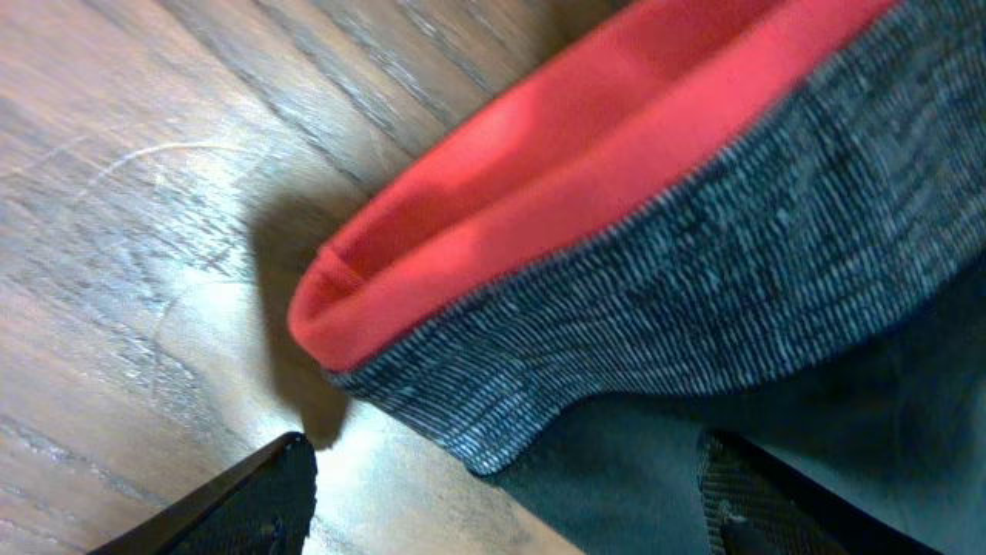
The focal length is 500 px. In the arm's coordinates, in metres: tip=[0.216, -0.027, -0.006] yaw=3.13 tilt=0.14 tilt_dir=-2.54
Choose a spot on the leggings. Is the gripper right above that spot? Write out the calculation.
Leggings: pixel (726, 264)
Spot straight below the gripper: (492, 455)
Error right in the picture ≈ 0.026 m
Error up in the picture ≈ 0.045 m
Picture right, in the arm's axes = (cos(yaw), sin(yaw)) = (cos(3.13), sin(3.13)) = (-1.000, 0.012)
Picture up, in the arm's axes = (-sin(yaw), cos(yaw)) = (-0.012, -1.000)
Move = error right × picture right + error up × picture up = 0.026 × (-1.000, 0.012) + 0.045 × (-0.012, -1.000) = (-0.027, -0.045) m
Target = tip + move = (0.216, -0.027) + (-0.027, -0.045) = (0.189, -0.072) m
Distance to move = √((-0.027)² + (-0.045)²) = 0.052 m
Lined up (within 0.02 m)? 0.052 ≥ 0.02, so no
